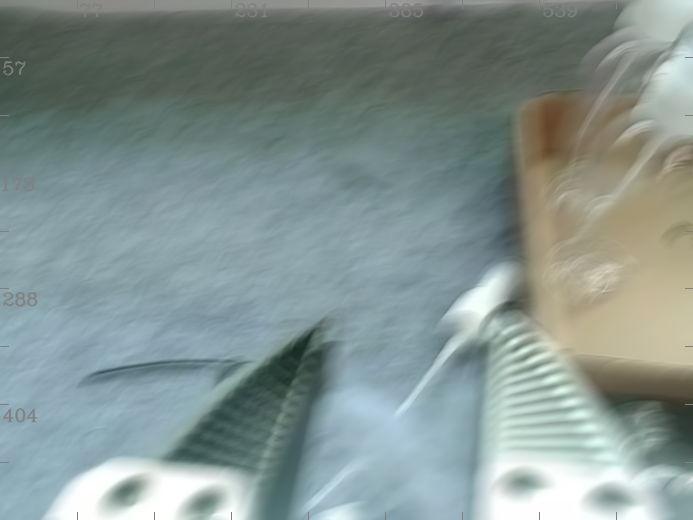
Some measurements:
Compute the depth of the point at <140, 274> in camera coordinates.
11 inches.

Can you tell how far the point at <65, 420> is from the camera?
10 inches.

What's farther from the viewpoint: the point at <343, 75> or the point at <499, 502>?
The point at <343, 75>.

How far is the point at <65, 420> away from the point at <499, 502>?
10 inches.

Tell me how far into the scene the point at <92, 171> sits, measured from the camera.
14 inches.

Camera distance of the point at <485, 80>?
14 inches.

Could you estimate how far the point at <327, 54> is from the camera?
15 inches.

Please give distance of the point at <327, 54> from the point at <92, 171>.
8 inches.

